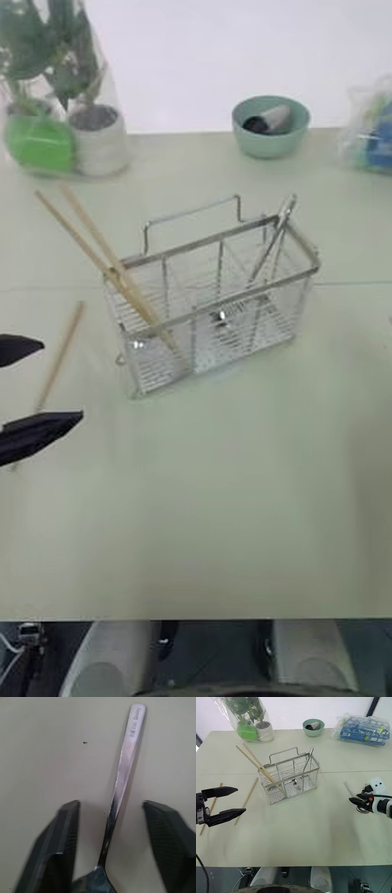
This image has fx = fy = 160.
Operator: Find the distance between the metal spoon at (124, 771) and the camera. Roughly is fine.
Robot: About 0.11 meters.
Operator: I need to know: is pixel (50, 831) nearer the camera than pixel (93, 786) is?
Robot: Yes.
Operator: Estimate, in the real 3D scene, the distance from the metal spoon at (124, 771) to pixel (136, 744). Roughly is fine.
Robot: About 0.02 meters.
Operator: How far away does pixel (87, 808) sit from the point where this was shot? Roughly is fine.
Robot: About 0.10 meters.
